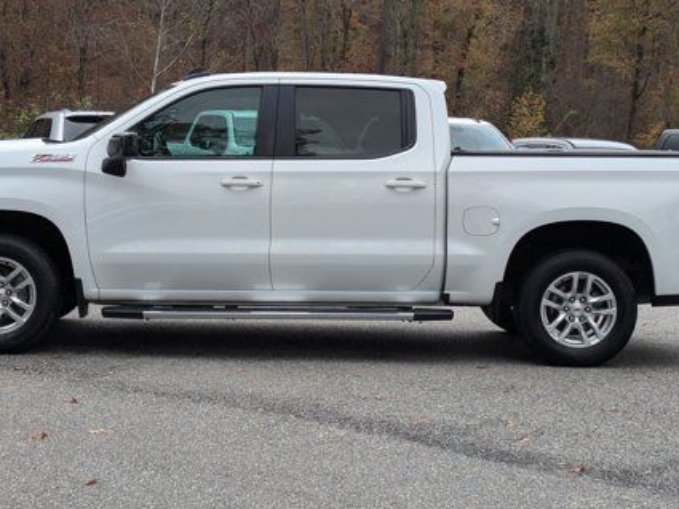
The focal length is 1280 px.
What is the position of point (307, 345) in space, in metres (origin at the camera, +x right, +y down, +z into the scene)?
(-0.24, 0.70, 9.76)

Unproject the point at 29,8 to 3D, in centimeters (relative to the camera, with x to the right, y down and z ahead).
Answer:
(-1276, -1013, 5213)

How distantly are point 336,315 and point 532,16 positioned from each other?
53718mm

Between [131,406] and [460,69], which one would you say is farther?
[460,69]

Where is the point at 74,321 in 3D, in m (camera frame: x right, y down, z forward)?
(-2.23, 0.56, 10.69)

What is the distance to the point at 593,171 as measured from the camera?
8.95 metres

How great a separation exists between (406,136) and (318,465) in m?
3.39

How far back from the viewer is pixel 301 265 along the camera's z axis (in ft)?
28.8

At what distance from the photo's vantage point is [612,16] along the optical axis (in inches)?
2369

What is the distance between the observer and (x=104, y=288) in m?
8.82

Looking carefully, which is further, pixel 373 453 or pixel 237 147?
pixel 237 147

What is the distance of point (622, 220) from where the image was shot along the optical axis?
29.3ft

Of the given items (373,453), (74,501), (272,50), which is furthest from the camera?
(272,50)

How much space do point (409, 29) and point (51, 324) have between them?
47.4 m

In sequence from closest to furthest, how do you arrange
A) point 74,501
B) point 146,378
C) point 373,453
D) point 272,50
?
point 74,501 < point 373,453 < point 146,378 < point 272,50

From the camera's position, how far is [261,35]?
189ft

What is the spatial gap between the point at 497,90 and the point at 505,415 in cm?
5415

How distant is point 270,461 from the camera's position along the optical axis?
6204 millimetres

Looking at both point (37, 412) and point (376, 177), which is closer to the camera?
point (37, 412)

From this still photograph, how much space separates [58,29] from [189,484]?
160 ft

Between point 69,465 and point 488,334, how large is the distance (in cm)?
533

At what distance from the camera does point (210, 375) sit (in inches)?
329

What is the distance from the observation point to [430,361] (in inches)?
364
